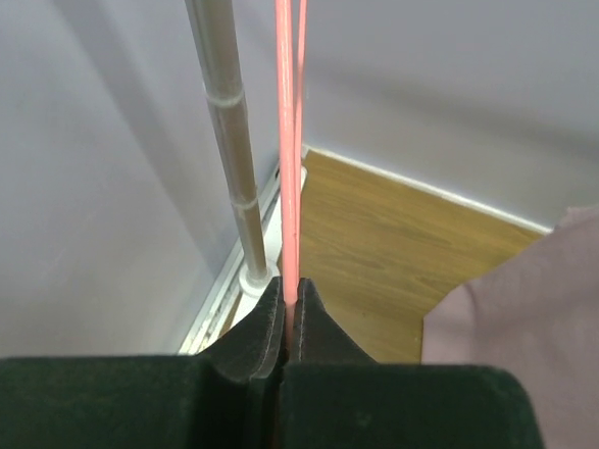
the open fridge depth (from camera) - Not in this picture.
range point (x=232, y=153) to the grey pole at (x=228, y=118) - 0.04 metres.
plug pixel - No plug in this image.
